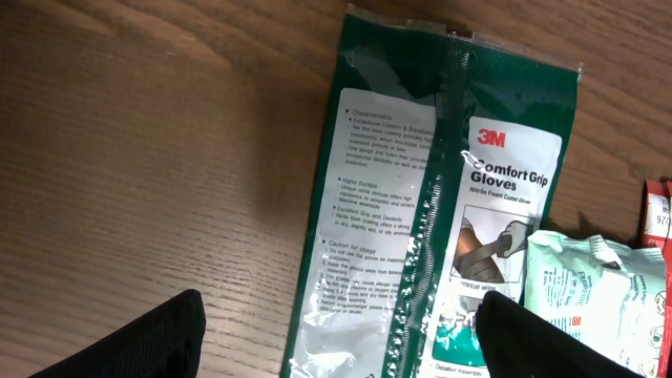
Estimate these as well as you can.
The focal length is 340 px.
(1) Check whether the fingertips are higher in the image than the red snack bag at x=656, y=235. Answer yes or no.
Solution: no
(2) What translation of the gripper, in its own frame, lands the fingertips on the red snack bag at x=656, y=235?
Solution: right by 19.2 centimeters, down by 4.2 centimeters, forward by 10.0 centimeters
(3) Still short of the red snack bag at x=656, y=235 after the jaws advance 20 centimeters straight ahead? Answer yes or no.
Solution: no
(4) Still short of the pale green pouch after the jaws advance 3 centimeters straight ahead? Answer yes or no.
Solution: yes
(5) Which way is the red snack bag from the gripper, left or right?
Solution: right
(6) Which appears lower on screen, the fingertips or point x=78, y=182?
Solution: the fingertips
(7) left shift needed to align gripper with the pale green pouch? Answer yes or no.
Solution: no
